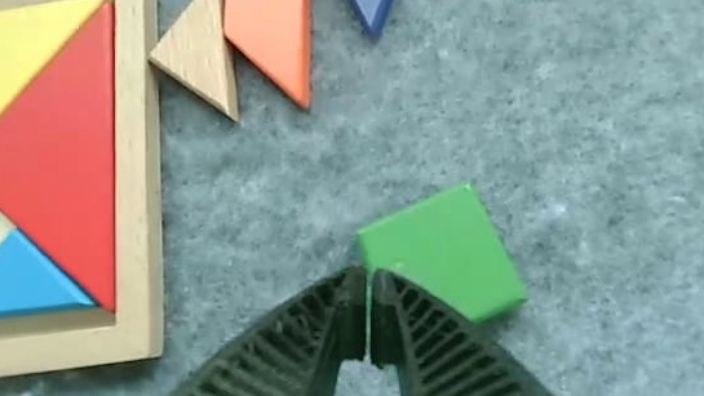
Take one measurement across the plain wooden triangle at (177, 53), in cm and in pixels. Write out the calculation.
Actual size ≈ 2.5 cm
Edges: (148, 57), (229, 46)
Size in the image = sqrt((229 - 148)^2 + (57 - 46)^2) = 82 px
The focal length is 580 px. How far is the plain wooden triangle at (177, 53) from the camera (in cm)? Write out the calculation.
Distance = focal length * actual size / size in the image = 580 * 2.5 / 82 = 17.7 cm
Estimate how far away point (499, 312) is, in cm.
15.1
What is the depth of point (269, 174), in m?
0.173
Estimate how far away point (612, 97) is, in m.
0.170
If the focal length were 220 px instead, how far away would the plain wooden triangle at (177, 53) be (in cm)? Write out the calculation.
Distance = focal length * actual size / size in the image = 220 * 2.5 / 82 = 6.7 cm
